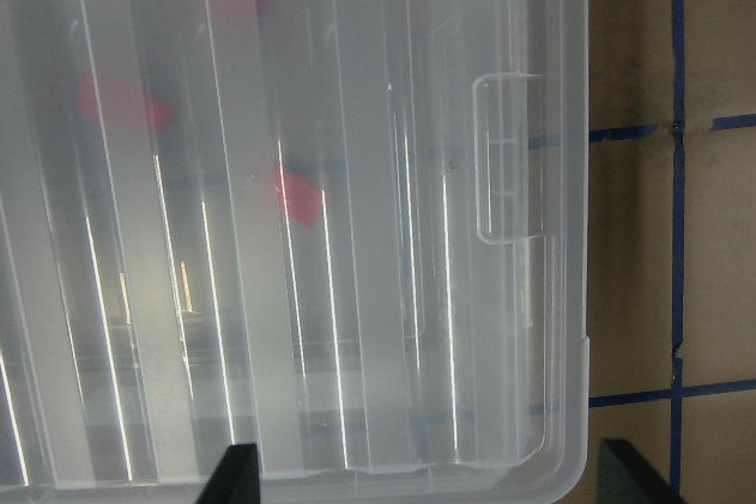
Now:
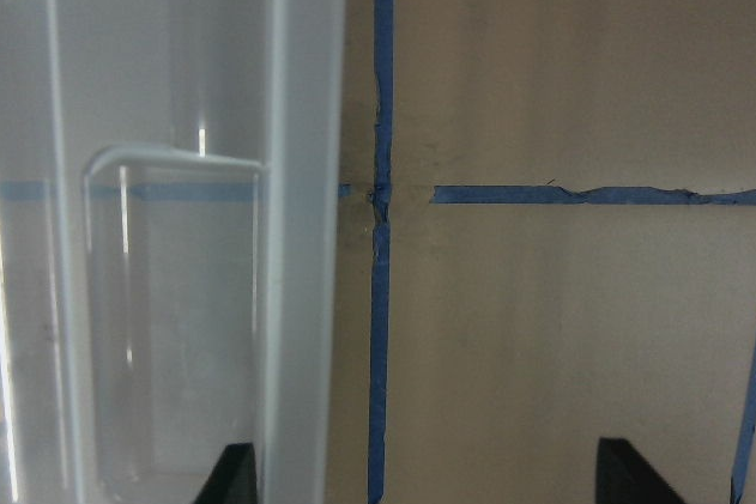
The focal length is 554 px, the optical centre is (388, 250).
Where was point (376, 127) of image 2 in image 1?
[674, 83]
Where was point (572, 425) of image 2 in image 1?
out of view
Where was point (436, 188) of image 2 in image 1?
[715, 120]
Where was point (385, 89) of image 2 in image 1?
[679, 57]
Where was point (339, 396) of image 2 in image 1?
[652, 272]
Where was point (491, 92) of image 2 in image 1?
[749, 51]
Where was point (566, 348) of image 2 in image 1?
out of view
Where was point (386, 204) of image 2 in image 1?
[681, 134]
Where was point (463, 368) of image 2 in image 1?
[736, 244]
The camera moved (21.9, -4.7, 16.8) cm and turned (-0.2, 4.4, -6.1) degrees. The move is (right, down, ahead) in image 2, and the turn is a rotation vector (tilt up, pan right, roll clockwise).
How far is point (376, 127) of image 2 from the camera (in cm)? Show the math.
In image 1: (674, 83)
Lens distortion: small
With the camera's turn undone = (674, 83) rotated by (0.2, -4.4, 6.1) degrees = (638, 115)
Disparity in x = 638 - 376 = 262 px
Pixels from centre = 638 - 388 = 250 px
Depth = (focal length * move right - pixels from centre * move ahead) / disparity = (554 * 21.9 - 250 * 16.8) / 262 = (12132.6 - 4200) / 262 = 7932.6 / 262 = 30.3 cm
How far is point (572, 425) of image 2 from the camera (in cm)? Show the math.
In image 1: out of view, so can't triangulate
Depth ~ 34.7 cm
